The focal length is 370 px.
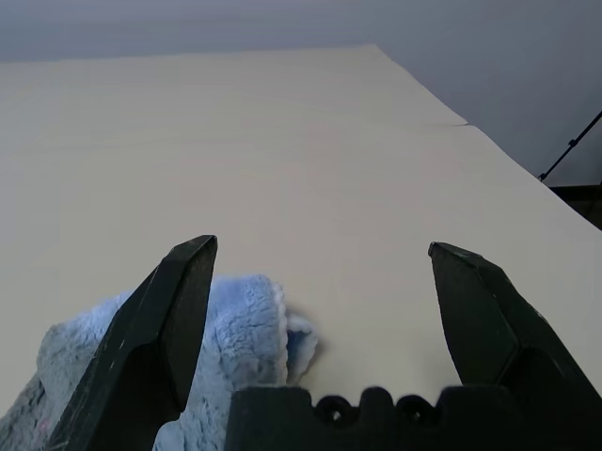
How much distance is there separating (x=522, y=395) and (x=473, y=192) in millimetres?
261

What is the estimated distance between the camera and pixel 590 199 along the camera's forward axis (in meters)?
1.18

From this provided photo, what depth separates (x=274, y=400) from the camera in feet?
0.20

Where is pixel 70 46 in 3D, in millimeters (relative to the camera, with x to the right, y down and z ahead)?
(-377, -299, 612)

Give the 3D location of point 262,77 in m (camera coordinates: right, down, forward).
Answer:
(-0.046, -0.208, 0.520)

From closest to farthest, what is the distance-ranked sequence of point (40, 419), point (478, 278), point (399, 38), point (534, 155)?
point (478, 278) < point (40, 419) < point (399, 38) < point (534, 155)

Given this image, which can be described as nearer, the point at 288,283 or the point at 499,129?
the point at 288,283

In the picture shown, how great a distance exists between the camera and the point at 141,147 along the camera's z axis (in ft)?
1.21

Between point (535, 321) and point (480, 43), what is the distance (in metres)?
0.87

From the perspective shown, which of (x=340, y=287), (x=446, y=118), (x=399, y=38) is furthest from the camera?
(x=399, y=38)

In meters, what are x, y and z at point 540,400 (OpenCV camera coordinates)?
(0.047, 0.034, 0.071)

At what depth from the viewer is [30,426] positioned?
0.15m

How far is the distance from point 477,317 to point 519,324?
0.01 m

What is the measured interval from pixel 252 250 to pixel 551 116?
3.294ft

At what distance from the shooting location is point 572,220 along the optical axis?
0.871ft

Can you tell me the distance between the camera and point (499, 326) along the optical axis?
0.08m

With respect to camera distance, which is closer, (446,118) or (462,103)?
(446,118)

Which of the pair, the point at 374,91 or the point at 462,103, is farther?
the point at 462,103

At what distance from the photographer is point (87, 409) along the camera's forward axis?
0.06 m

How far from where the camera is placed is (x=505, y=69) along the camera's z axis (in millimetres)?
827

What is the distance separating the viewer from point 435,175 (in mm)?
331

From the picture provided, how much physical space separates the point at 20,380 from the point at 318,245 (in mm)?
186

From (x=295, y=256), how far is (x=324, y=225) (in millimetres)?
39
